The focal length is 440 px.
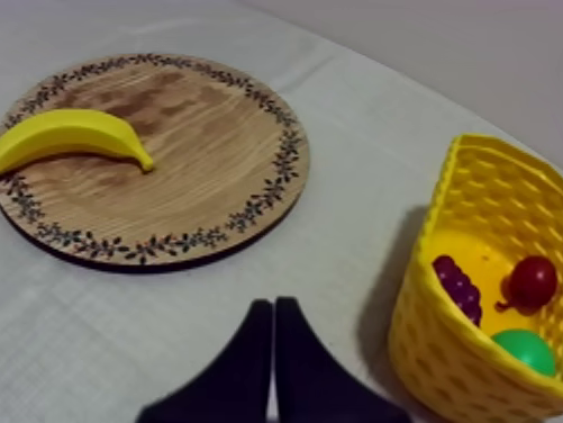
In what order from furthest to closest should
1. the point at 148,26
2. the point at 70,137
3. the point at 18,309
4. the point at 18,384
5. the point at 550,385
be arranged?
1. the point at 148,26
2. the point at 70,137
3. the point at 18,309
4. the point at 18,384
5. the point at 550,385

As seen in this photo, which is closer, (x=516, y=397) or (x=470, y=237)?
(x=516, y=397)

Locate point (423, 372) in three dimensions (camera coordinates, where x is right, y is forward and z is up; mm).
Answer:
(87, 246, -99)

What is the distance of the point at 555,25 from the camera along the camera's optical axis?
1.520 ft

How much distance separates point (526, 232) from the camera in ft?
1.201

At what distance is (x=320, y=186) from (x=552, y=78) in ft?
1.276

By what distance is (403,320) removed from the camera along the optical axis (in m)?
0.255

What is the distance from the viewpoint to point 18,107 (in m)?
0.371

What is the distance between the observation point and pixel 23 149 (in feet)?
1.022

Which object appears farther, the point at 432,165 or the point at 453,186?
the point at 432,165

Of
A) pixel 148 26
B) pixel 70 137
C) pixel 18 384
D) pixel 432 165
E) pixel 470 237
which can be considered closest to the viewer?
pixel 18 384

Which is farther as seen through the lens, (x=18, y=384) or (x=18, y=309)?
(x=18, y=309)

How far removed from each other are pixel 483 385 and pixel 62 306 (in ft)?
0.879

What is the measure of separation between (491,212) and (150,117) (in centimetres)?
34.1

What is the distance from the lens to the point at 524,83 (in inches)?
20.68

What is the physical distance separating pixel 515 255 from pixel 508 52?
1.016ft

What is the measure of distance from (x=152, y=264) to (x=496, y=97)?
0.516 meters

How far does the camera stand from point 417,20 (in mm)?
559

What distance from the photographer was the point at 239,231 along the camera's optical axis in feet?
1.066

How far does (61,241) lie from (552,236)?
0.414m

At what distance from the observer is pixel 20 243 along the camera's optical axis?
28.6 centimetres

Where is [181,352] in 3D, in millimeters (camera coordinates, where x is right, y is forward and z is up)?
(-64, 263, -90)

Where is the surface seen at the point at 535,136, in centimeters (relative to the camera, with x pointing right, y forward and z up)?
(36.9, 55.2, 10.9)
